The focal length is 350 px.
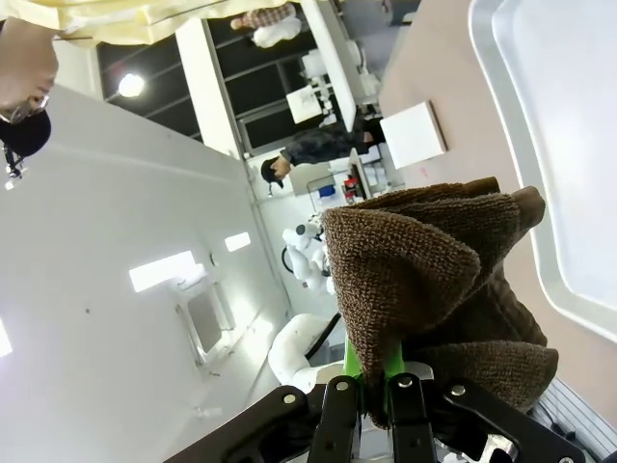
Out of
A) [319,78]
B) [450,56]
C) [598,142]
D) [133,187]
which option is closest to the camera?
[598,142]

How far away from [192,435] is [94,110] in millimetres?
2671

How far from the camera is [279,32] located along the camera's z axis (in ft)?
15.961

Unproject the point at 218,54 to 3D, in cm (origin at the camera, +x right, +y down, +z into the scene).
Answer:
(-170.6, -377.4, 625.4)

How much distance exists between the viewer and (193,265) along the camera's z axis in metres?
3.334

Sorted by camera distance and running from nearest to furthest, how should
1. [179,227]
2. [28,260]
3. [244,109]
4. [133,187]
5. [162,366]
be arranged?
[28,260], [162,366], [133,187], [179,227], [244,109]

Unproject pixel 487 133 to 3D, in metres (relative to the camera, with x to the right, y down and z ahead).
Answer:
(0.258, -0.153, 0.432)

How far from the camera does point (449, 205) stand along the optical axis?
11.8 centimetres

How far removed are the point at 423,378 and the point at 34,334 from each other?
1933mm

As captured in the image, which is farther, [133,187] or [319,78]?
[319,78]

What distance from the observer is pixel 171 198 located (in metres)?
3.289

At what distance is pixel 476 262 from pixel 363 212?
42 millimetres

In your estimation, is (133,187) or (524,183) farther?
(133,187)

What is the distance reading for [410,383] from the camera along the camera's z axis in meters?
0.097

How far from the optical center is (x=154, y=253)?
274.7cm

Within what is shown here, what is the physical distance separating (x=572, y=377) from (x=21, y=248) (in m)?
2.141

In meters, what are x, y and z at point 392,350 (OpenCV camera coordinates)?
(0.030, 0.037, 0.113)

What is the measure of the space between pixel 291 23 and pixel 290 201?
303.5cm

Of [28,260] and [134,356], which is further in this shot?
[134,356]

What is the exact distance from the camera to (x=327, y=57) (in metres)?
1.936

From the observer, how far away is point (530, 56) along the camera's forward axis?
26.4 centimetres

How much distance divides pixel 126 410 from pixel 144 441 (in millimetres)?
247

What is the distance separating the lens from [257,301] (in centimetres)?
476.8
